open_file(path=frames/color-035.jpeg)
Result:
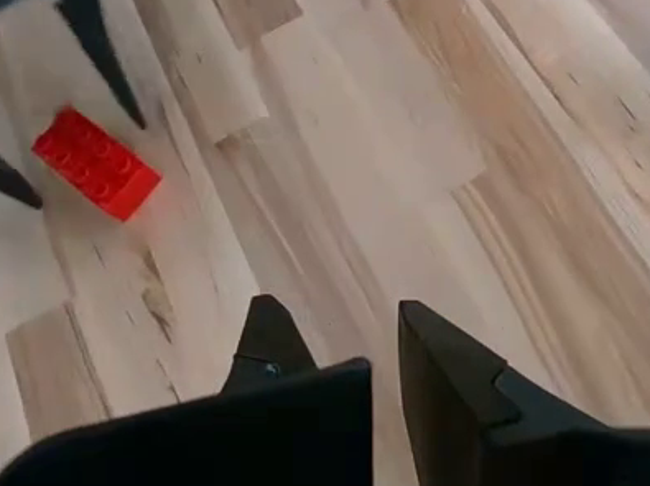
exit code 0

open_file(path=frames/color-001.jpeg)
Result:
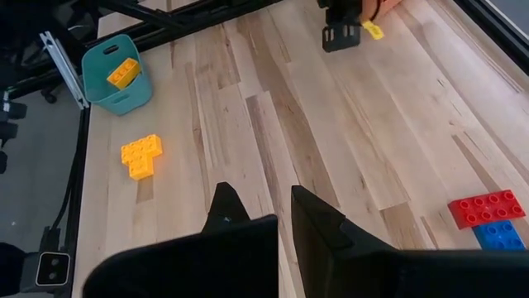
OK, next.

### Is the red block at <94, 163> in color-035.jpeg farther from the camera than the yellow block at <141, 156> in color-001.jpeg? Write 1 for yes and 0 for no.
0

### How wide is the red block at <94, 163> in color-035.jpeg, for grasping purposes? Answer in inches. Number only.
1.2

